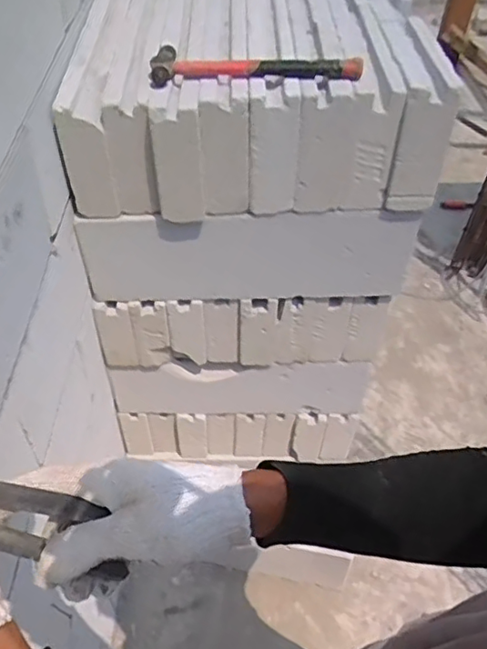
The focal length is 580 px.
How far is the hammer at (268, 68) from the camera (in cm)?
85.3
